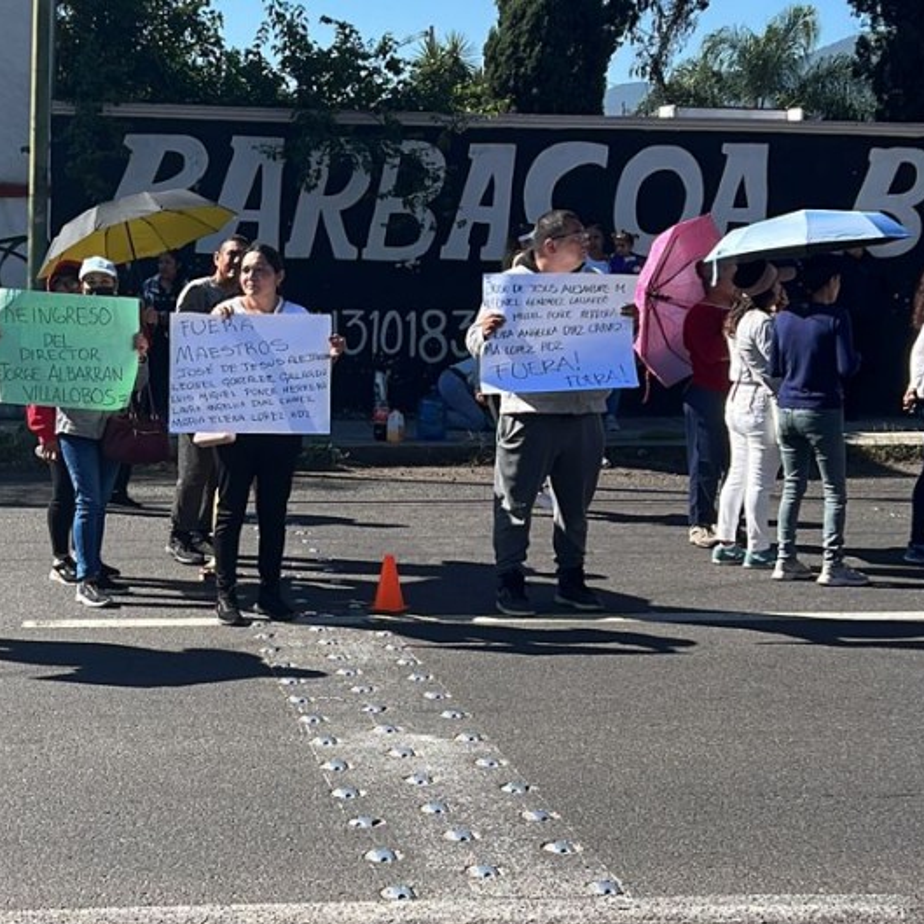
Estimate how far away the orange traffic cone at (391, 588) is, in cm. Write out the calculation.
Edges: (389, 554), (389, 615)
Actual span: about 30.0 cm
Span in pixels = 615 - 554 = 61 px
Focal length: about 1620 px
Depth = focal length * actual span / span in pixels = 1620 * 30.0 / 61 = 796.7 cm
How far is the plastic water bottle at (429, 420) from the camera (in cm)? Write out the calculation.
Edges: (429, 395), (432, 441)
Actual span: about 38.4 cm
Span in pixels = sqrt((432 - 429)^2 + (441 - 395)^2) = 46 px
Depth = focal length * actual span / span in pixels = 1620 * 38.4 / 46 = 1352.3 cm
